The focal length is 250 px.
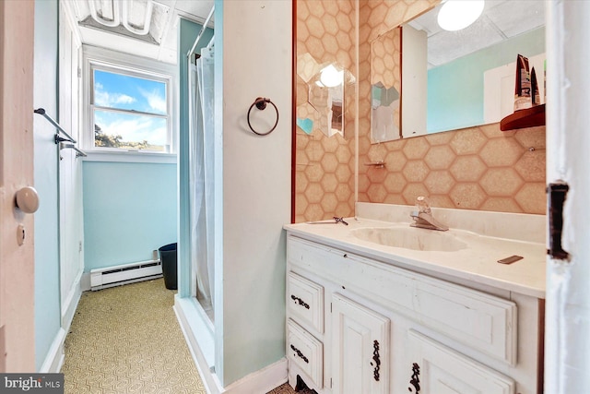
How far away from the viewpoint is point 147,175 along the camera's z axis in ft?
8.71

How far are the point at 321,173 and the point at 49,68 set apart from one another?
1577 millimetres

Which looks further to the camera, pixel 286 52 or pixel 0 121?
pixel 286 52

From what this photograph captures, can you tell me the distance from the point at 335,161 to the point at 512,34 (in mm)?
897

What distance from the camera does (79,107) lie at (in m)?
2.31

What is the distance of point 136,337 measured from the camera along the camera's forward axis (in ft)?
5.46

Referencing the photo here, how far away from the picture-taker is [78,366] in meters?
1.38

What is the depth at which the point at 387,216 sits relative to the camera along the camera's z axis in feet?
4.59

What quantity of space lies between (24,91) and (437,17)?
154 centimetres

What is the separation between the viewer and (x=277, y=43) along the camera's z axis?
4.05 feet

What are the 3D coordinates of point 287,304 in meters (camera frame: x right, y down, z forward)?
(-0.04, 0.55, 1.29)

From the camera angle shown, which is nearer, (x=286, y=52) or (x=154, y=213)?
(x=286, y=52)

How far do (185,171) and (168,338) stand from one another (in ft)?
3.95

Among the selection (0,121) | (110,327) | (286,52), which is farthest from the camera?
(110,327)

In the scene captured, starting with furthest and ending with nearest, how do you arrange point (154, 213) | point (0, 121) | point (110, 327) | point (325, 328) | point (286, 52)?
point (154, 213), point (110, 327), point (286, 52), point (325, 328), point (0, 121)

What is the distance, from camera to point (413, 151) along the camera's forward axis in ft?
4.28

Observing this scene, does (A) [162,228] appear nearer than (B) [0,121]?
No

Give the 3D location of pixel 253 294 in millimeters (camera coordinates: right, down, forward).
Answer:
(-203, 474, 1213)

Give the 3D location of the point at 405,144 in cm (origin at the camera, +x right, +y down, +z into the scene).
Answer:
(59, -28, 134)

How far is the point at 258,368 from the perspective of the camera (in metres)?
1.23

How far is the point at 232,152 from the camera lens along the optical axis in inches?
44.5

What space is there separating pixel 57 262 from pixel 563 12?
2123 mm

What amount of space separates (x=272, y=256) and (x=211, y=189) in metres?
0.62
